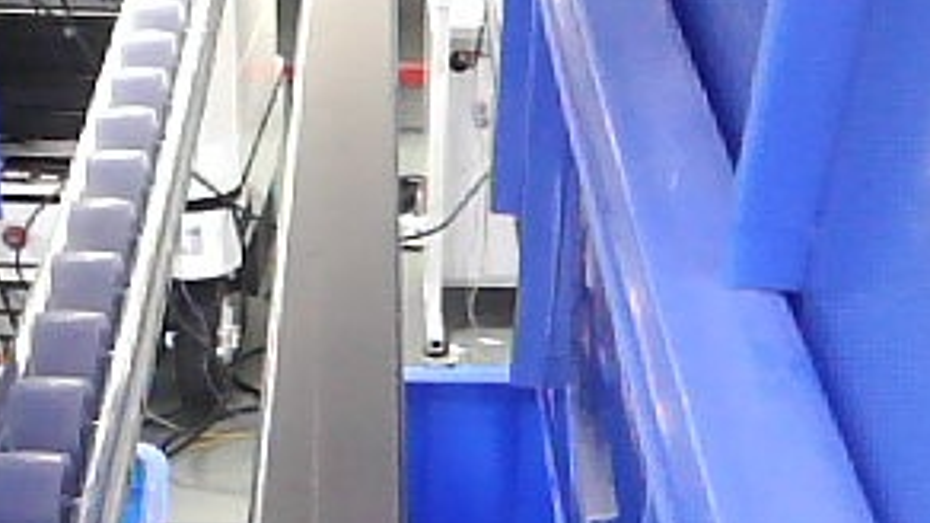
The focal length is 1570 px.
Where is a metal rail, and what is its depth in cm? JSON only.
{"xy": [342, 250], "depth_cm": 50.8}
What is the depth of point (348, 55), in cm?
63.7
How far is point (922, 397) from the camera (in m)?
0.17
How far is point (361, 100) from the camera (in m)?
0.60
